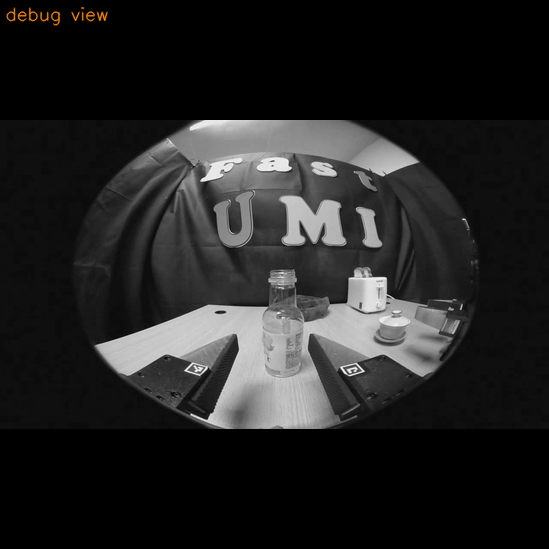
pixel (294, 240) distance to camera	0.60 metres
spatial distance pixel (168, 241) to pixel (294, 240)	0.71 metres
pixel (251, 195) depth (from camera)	0.60 metres
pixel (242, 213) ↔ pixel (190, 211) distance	0.34 metres
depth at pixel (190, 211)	0.61 metres
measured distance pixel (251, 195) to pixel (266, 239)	0.31 metres
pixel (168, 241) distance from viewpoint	0.60 metres
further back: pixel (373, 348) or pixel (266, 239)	Pixel (266, 239)
